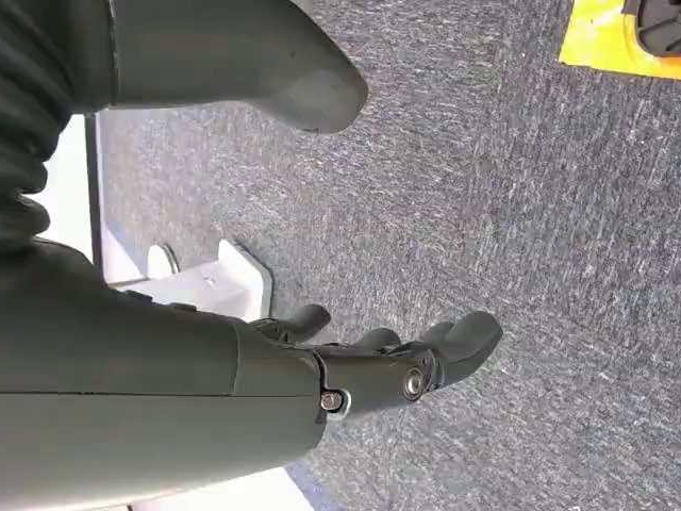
**What distance separates pixel (650, 105) from the camera?**
47.4 cm.

**how far is pixel (303, 159) from pixel (654, 147) in real life**
68.7 cm.

**Range to pixel (657, 94)?**
46.8 cm.

